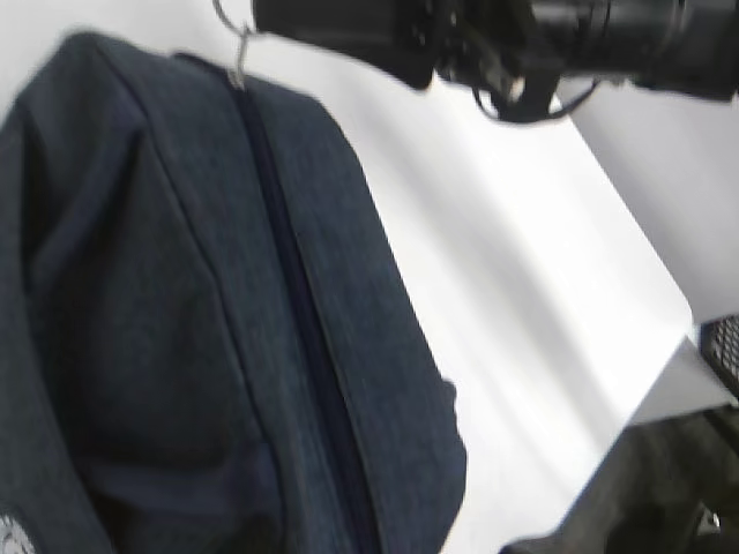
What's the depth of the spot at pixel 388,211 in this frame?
About 522 millimeters.
